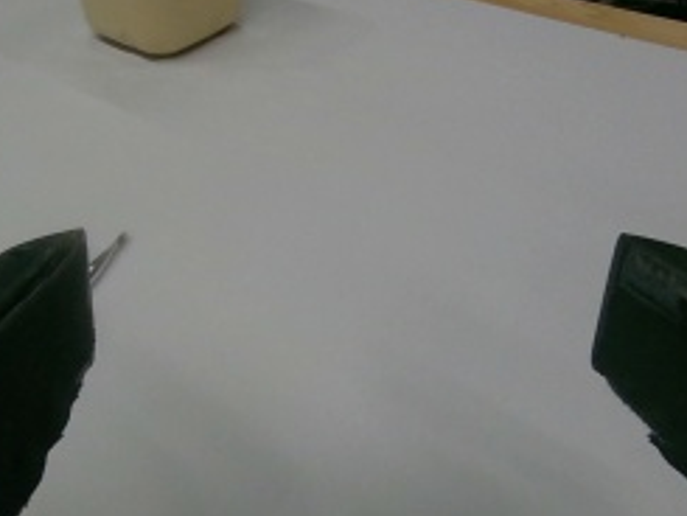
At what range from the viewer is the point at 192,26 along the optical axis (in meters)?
0.36

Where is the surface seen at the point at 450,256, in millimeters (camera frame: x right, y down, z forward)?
(42, -1, 250)

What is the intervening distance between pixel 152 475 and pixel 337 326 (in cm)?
8.1

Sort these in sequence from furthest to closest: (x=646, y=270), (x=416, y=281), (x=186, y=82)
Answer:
(x=186, y=82) → (x=416, y=281) → (x=646, y=270)

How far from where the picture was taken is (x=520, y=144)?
0.31 metres

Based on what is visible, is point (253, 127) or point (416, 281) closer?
point (416, 281)

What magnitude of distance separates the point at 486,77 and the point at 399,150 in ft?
0.31

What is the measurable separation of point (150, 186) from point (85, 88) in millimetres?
108

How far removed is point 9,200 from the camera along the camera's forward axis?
0.27m

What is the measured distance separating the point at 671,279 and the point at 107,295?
0.645 feet

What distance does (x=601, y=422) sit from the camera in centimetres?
20.1

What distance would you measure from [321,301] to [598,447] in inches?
3.98

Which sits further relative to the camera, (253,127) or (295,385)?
(253,127)

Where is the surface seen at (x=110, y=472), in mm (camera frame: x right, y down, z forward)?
(-70, 64, 179)

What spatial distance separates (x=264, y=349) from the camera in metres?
0.21

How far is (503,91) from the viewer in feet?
1.14

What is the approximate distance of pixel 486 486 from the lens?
18.4 cm

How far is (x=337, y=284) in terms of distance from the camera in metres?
0.24

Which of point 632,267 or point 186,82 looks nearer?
point 632,267

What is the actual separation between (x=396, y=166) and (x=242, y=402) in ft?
0.47

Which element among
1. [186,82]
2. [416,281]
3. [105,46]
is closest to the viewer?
[416,281]

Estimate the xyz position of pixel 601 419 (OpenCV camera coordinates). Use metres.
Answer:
(0.080, 0.050, 0.202)

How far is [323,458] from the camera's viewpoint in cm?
18.7
